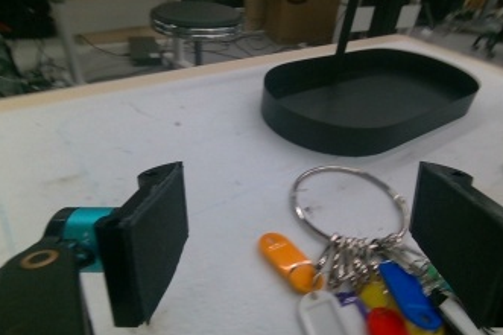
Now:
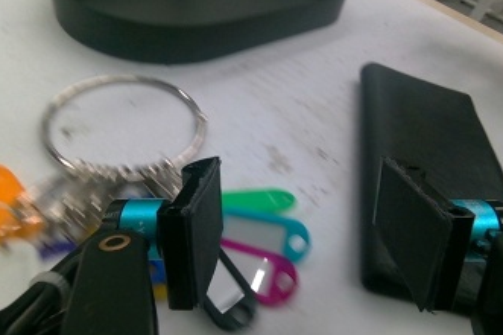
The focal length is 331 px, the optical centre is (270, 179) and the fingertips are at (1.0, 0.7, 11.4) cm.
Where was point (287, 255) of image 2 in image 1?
out of view
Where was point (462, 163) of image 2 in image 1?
out of view
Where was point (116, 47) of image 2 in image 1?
[316, 144]
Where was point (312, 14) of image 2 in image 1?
[451, 110]
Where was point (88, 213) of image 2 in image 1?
[362, 274]
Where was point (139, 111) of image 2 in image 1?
[349, 194]
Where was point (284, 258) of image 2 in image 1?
out of view
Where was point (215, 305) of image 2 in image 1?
out of view
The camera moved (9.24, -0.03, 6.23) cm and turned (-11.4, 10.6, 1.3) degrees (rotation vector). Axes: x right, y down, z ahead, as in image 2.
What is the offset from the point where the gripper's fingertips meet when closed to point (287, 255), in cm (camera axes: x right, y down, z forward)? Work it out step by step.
Match in image 1: out of view, so can't triangulate
Estimated depth ≈ 14.9 cm
Right of the camera = (x - centre x) * depth / focal length = (287 - 270) * 14.9 / 331 = 0.8 cm
Down from the camera = (y - centre y) * depth / focal length = (255 - 179) * 14.9 / 331 = 3.4 cm
Offset = (right, down, depth) - fingertips = (0.8, 3.4, 14.9) - (1.0, 0.7, 11.4) = (-0.2, 2.7, 3.5) cm
Between the fingers? no
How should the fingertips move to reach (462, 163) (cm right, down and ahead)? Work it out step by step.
Match in image 1: out of view, so can't triangulate
Estimated depth ≈ 21.1 cm
Right of the camera = (x - centre x) * depth / focal length = (462 - 270) * 21.1 / 331 = 12.2 cm
Down from the camera = (y - centre y) * depth / focal length = (163 - 179) * 21.1 / 331 = -1.0 cm
Offset = (right, down, depth) - fingertips = (12.2, -1.0, 21.1) - (1.0, 0.7, 11.4) = (11.2, -1.7, 9.7) cm
Between the fingers? no
